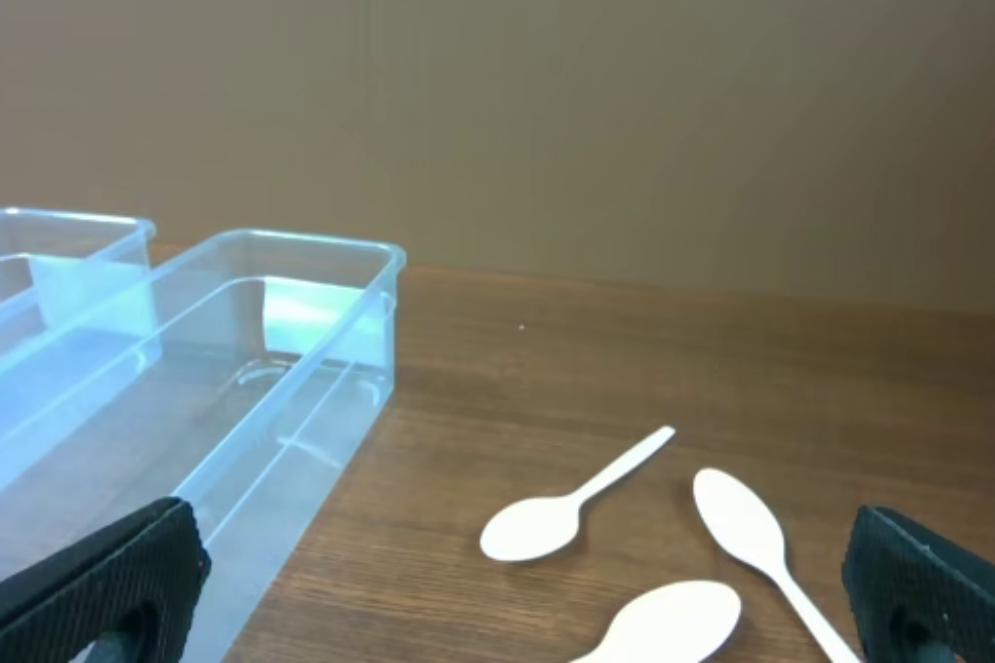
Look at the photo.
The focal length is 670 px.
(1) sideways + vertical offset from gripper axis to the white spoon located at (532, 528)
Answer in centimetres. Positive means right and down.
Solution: 0.3, 17.9
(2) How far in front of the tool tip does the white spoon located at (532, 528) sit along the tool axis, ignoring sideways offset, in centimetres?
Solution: 18.6
